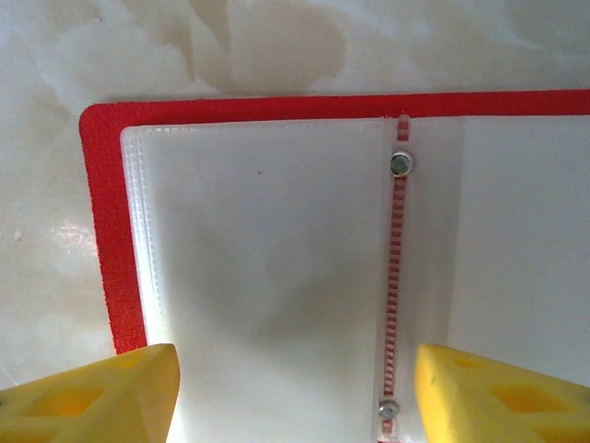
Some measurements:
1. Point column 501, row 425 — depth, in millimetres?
About 57 mm from the camera.
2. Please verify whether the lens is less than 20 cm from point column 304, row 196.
yep
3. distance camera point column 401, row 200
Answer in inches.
Around 3.6 in.
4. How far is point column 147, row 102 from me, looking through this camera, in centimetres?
It's 9.0 cm away.
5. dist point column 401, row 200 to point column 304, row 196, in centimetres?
Straight line: 2.4 cm.
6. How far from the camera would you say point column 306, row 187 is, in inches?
I'd estimate 3.5 in.
